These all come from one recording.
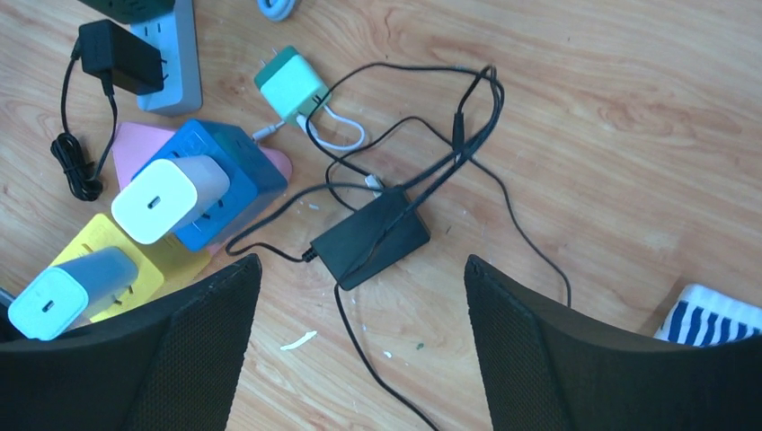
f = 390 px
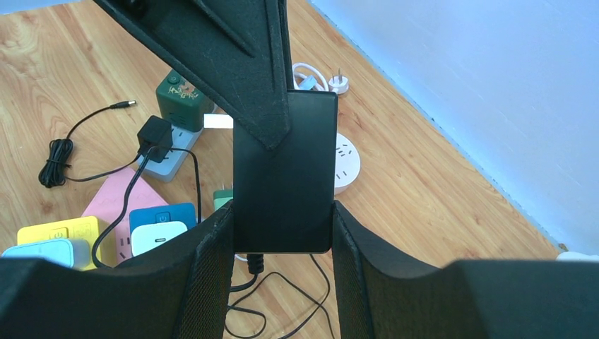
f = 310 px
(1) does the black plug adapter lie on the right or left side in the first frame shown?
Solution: left
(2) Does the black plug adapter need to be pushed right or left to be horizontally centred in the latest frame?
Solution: right
